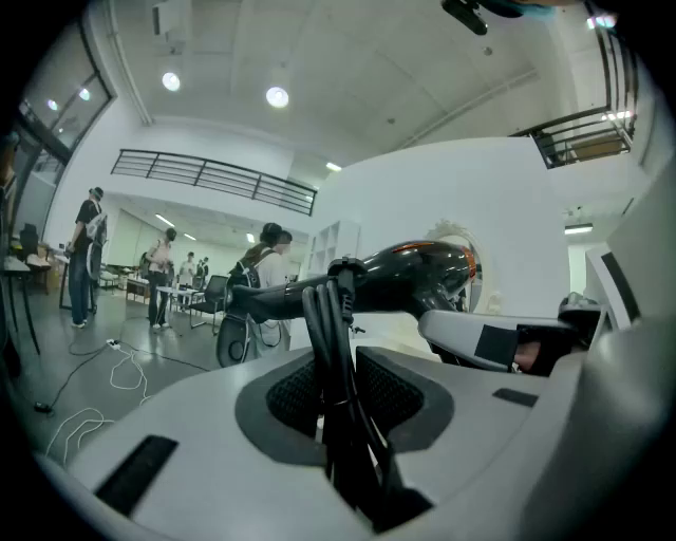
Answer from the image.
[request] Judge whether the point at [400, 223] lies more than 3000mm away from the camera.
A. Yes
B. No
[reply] B
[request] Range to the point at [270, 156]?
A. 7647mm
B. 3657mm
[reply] B
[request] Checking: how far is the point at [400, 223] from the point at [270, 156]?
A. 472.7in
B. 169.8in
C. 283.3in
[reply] B
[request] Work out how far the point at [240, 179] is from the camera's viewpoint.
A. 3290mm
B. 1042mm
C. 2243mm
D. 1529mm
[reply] A
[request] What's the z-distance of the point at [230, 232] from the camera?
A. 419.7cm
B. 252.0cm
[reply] A
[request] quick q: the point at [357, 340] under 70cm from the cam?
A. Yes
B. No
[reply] B
